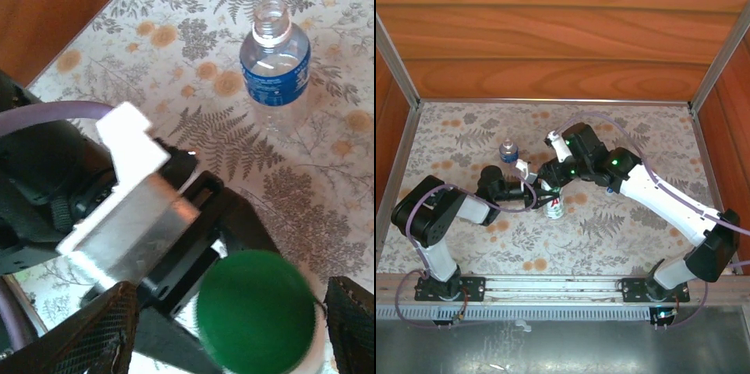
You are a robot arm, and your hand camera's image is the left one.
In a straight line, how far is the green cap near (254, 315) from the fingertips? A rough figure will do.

1 centimeter.

